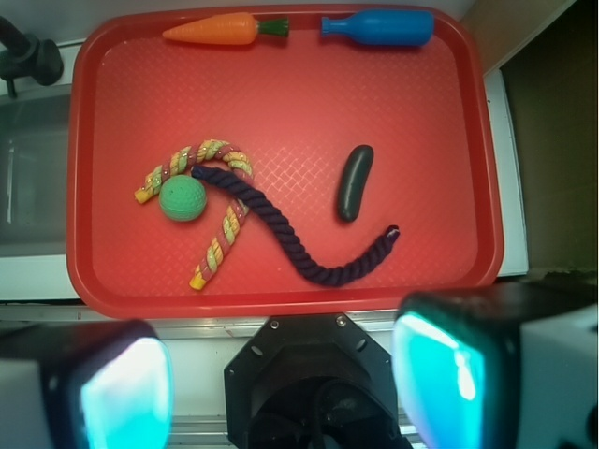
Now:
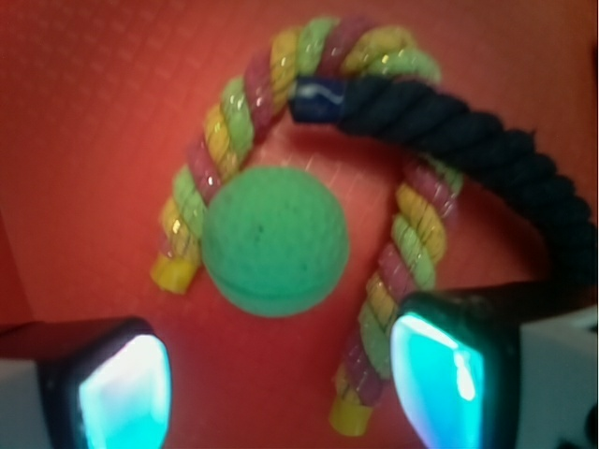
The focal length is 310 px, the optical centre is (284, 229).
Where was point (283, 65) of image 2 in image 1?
[203, 149]
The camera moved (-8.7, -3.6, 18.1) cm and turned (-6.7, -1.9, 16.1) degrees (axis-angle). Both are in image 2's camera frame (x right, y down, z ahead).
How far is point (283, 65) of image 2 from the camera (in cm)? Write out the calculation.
Match in image 1: (203, 149)
Lens distortion: small
Without the rotation = (203, 149) rotated by (6.7, 1.9, -16.1) degrees = (187, 136)
Shift in x = 187 - 283 = -96 px
Pixels from centre = 187 - 284 = -97 px
Depth = (focal length × move right - pixels from centre × move ahead) / shift = (310 × (-8.7) - (-97) × 18.1) / (-96) = (-2697 - (-1755.7)) / (-96) = -941.3 / (-96) = 9.8 cm
